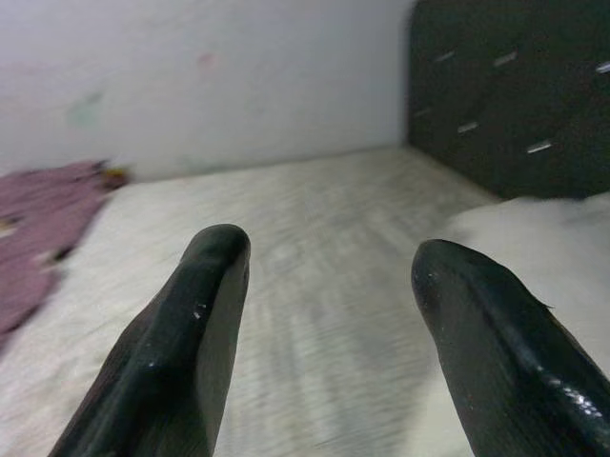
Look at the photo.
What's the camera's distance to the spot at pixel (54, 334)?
0.711 m

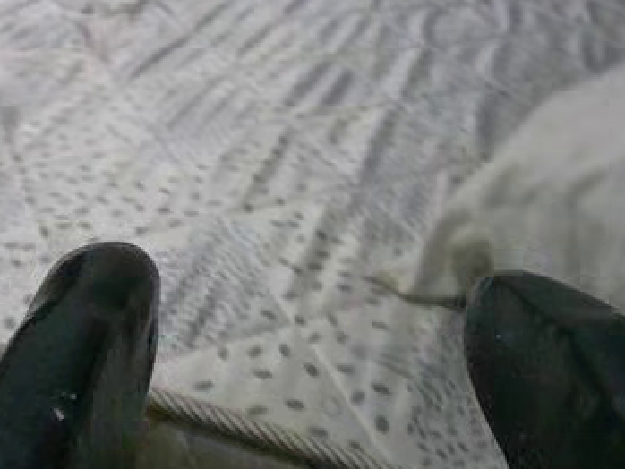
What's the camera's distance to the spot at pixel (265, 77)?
0.628 m

